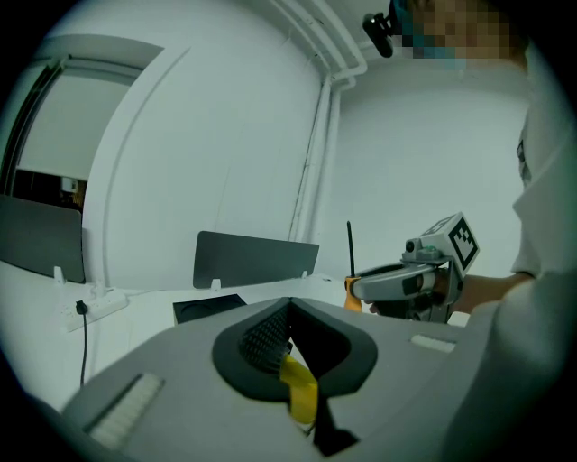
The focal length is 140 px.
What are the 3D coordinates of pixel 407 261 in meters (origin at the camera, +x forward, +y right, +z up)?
(0.165, 0.180, -0.046)

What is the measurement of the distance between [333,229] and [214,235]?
2.875 ft

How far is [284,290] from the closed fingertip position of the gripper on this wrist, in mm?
641

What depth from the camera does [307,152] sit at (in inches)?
37.83

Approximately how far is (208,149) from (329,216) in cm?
95.3

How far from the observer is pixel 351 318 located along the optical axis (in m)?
0.063

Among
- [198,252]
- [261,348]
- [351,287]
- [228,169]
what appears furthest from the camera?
[228,169]

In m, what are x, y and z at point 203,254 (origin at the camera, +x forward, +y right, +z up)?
(0.464, -0.325, -0.089)

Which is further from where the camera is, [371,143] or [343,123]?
[343,123]

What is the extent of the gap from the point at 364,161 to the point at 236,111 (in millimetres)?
987

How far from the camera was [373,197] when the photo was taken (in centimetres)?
90.8

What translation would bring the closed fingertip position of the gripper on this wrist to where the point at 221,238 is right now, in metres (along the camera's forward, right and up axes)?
(0.395, -0.275, 0.022)

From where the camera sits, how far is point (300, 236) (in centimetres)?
90.3

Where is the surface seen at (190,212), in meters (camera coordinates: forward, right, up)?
(0.497, -0.412, 0.077)

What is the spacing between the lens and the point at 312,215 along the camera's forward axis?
42.25 inches

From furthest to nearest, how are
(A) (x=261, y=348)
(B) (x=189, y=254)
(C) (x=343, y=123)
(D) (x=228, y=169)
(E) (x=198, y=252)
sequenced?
(C) (x=343, y=123) > (D) (x=228, y=169) > (B) (x=189, y=254) > (E) (x=198, y=252) > (A) (x=261, y=348)

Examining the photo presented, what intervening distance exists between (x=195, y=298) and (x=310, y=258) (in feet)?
2.447

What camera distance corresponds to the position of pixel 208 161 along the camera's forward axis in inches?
20.20

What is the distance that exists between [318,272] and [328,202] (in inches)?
23.87

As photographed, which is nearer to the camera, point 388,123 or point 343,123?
point 388,123

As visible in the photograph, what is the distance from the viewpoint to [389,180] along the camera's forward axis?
0.842 metres

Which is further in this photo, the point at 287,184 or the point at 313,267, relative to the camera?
the point at 313,267

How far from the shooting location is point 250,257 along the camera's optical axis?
2.016 feet

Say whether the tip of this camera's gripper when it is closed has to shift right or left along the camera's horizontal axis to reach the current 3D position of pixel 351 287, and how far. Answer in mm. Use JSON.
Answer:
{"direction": "right", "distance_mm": 69}

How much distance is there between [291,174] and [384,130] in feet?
3.055

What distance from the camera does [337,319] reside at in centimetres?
6.2

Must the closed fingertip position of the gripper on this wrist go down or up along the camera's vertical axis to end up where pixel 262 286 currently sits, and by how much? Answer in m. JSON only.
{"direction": "down", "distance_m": 0.240}
